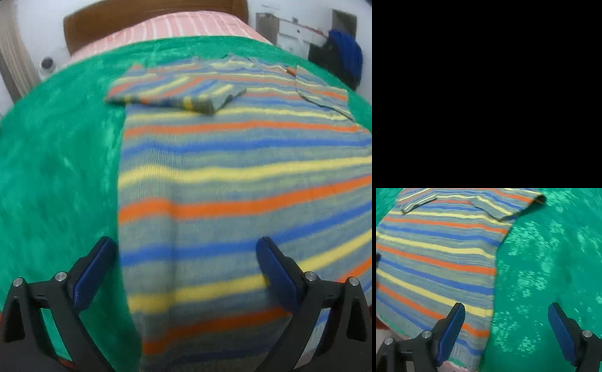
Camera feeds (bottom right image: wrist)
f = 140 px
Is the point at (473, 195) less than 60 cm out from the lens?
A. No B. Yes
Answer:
B
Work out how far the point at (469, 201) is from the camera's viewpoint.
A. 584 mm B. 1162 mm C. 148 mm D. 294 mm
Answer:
D
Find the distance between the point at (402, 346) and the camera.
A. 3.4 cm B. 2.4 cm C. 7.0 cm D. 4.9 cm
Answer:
C
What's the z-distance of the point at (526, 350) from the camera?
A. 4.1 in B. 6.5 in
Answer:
B
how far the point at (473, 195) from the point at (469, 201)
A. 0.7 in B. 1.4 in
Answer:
B
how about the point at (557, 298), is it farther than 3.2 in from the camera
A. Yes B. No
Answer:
A
